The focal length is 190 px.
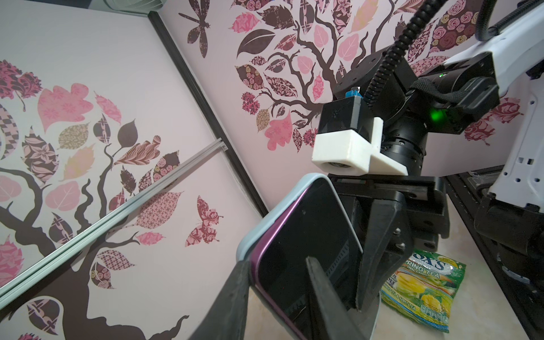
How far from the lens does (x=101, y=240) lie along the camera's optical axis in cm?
48.6

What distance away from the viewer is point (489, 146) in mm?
546

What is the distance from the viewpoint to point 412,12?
1.598 feet

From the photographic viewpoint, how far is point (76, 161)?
1.575ft

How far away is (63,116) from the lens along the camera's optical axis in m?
0.477

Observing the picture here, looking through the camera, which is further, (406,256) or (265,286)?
(406,256)

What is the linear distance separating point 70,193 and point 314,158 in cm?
61.8

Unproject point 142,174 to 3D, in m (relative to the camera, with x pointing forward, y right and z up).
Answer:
(0.600, -0.418, -0.038)

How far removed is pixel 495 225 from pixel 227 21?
0.859 metres

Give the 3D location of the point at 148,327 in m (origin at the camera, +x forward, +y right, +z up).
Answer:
(0.521, -0.347, -0.424)

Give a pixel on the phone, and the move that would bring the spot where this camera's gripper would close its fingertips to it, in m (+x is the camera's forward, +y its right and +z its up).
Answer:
(303, 235), offset (0.012, 0.017, 0.013)

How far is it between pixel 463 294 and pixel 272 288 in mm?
489

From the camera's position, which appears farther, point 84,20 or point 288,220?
point 84,20

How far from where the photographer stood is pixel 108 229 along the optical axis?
47.6 centimetres

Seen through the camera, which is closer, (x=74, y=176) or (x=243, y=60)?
(x=74, y=176)

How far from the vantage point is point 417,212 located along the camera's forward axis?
0.523ft

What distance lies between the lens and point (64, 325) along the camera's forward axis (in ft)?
1.340

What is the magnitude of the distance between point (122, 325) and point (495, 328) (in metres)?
0.778
